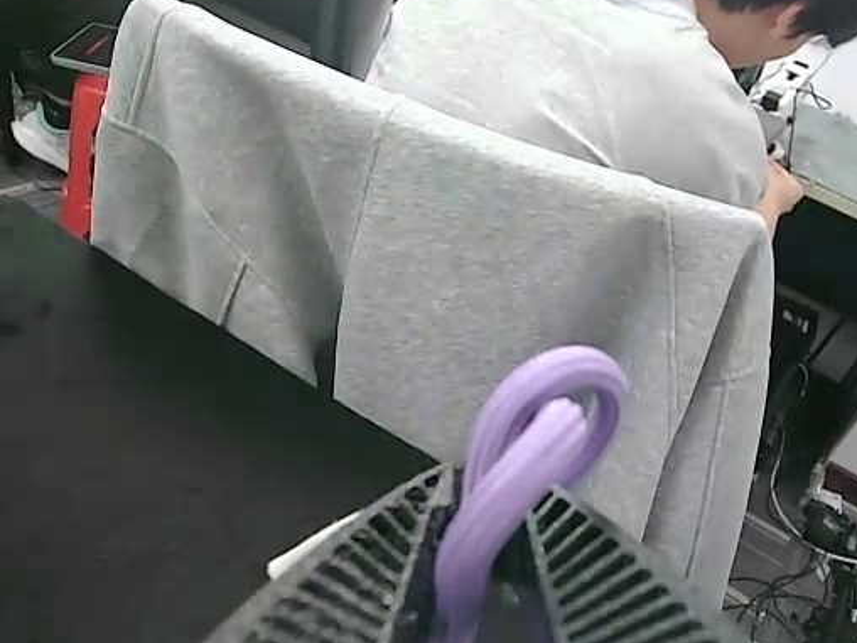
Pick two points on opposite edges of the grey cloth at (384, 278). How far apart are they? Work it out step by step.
Real size: about 55.7 cm
Endpoints: (98, 172), (759, 417)
Size in the image = sqrt((759 - 98)^2 + (417 - 172)^2) = 705 px
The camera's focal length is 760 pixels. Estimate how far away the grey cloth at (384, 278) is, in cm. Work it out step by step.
Depth = focal length * real size / size in the image = 760 * 55.7 / 705 = 60.0 cm
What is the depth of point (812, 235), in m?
1.75
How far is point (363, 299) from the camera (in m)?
0.59
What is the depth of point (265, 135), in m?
0.54
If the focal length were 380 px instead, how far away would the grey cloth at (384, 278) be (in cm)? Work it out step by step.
Depth = focal length * real size / size in the image = 380 * 55.7 / 705 = 30.0 cm
